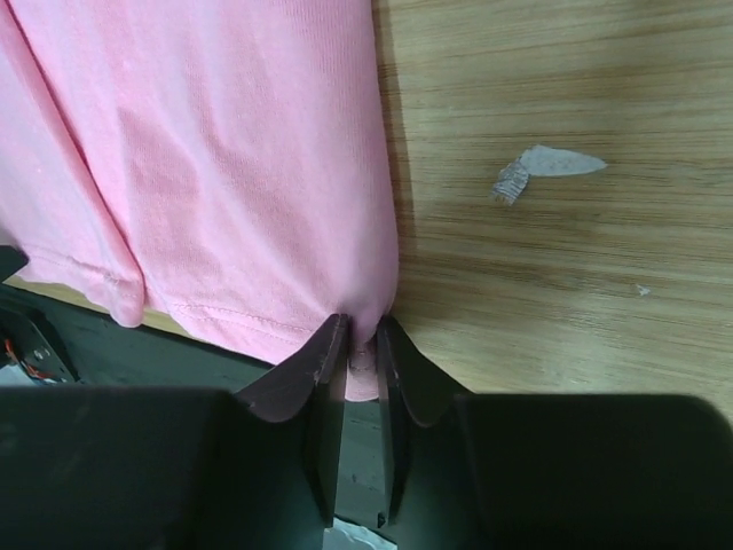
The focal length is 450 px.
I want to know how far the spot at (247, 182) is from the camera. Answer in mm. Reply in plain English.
138 millimetres from the camera.
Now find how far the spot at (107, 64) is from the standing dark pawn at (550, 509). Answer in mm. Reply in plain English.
I can't see the standing dark pawn here.
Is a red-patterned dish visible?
nope
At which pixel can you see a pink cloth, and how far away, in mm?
(228, 172), 139 millimetres
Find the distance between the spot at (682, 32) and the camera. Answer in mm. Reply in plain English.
It's roughly 73 millimetres from the lens.
